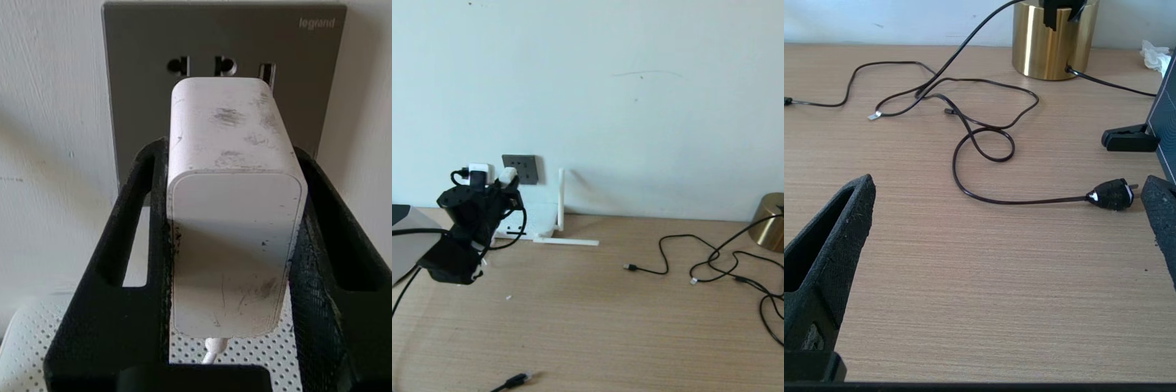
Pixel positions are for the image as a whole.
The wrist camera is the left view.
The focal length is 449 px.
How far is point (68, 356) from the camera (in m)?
0.066
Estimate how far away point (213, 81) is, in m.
0.124
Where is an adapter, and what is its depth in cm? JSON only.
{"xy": [234, 210], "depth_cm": 9.5}
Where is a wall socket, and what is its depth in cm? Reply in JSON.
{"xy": [220, 40], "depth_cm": 16.2}
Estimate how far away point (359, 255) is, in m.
0.087
